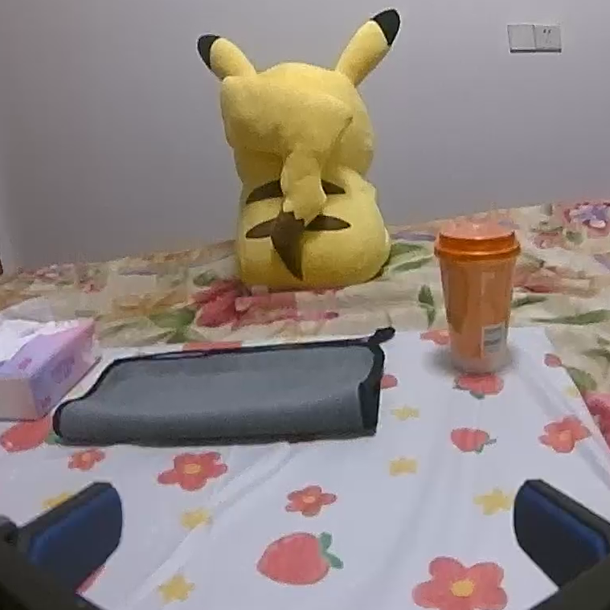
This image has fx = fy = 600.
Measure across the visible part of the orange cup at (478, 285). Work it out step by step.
True span ≈ 14.3 cm
Opposite edges: (478, 222), (478, 372)
Span in pixels = 372 − 222 = 150 px
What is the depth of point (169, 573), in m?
0.351
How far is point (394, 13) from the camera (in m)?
0.891
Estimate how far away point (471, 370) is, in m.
0.564
